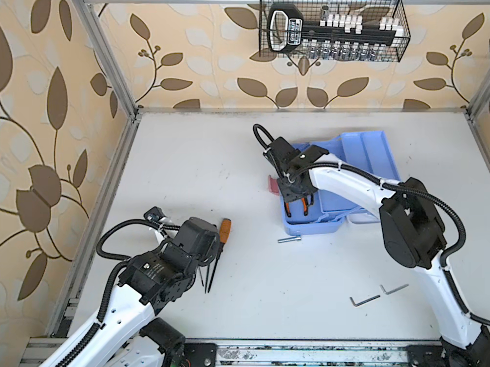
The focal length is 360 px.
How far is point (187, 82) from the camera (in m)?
1.18
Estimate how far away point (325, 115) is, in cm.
123.3
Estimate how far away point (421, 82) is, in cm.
118.0
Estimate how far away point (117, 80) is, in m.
1.14
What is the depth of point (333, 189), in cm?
67.9
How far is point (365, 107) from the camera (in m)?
1.26
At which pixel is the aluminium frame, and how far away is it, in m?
(131, 100), 1.230 m
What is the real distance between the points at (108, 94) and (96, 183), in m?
0.29
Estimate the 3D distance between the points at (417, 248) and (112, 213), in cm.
80.9
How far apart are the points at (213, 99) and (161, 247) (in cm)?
70.8
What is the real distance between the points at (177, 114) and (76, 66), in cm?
38.6
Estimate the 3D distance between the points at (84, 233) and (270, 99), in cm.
69.4
